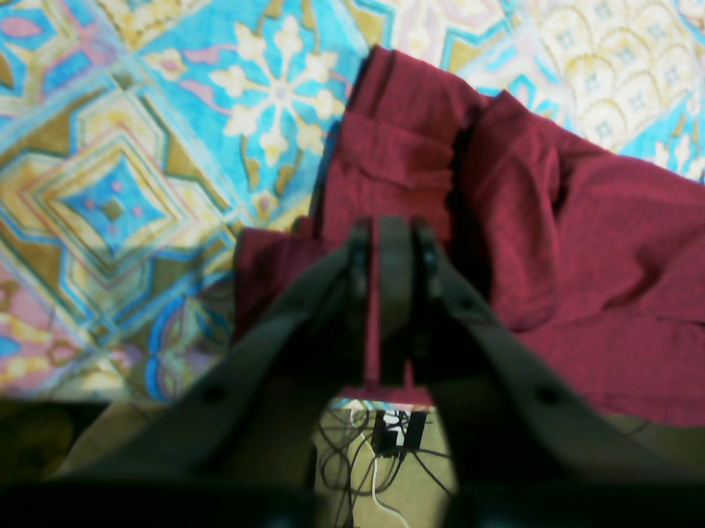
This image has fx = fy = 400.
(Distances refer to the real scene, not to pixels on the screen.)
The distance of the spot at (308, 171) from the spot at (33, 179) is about 113 millimeters.
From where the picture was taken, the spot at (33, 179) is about 179 millimeters away.
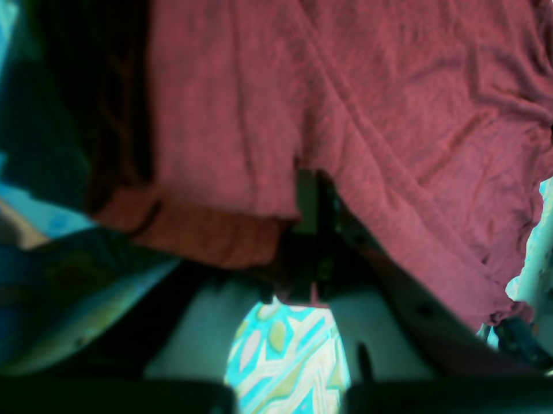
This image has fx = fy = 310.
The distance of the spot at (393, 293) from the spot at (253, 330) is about 79 millimeters.
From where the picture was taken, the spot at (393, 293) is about 65 millimeters away.
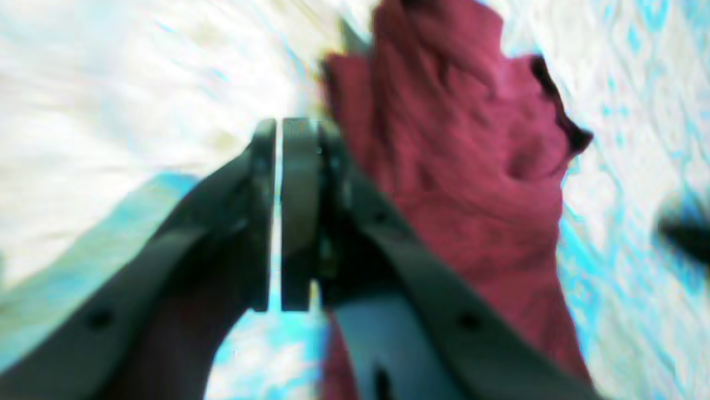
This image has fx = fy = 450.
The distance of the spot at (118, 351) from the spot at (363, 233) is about 45 millimeters.
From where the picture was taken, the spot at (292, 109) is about 193 millimeters away.
